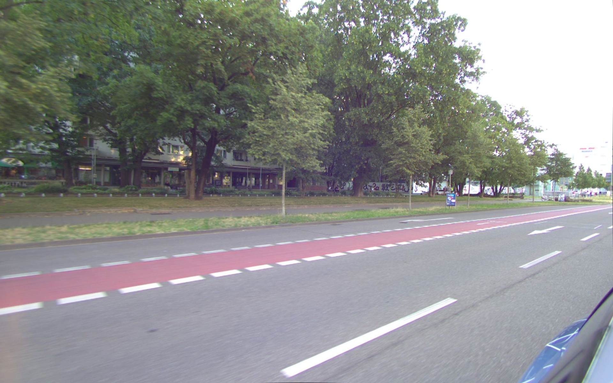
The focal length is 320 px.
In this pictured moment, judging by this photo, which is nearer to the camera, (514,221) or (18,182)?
(514,221)

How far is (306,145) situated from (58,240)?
9117 mm

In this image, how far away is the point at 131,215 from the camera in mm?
13541

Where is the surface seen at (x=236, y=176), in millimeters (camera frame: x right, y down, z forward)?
(-12693, -2181, 61226)

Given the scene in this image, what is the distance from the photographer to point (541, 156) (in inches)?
1504

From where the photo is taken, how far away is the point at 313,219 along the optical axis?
14017mm

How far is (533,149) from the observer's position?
39040mm

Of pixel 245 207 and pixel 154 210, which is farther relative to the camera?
pixel 245 207

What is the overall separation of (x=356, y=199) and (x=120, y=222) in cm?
1850

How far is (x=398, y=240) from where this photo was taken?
938 cm

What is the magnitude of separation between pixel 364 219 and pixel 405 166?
677 centimetres

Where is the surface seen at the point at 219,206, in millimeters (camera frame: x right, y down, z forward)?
(-4594, 982, 17643)

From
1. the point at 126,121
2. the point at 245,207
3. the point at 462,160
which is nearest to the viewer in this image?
the point at 245,207

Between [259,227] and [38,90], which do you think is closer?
[38,90]

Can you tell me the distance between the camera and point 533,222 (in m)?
15.4

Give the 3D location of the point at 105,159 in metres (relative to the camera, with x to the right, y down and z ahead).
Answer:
(-27.77, -3.86, 44.68)

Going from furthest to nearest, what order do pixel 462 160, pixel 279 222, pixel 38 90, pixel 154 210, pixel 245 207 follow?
pixel 462 160 → pixel 245 207 → pixel 154 210 → pixel 279 222 → pixel 38 90

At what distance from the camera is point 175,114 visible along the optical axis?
14.0 m

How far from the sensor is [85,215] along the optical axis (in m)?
12.8

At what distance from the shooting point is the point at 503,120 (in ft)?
141

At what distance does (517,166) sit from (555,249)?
2895 cm

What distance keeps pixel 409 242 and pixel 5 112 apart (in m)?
11.1

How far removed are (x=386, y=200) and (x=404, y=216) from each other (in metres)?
9.32
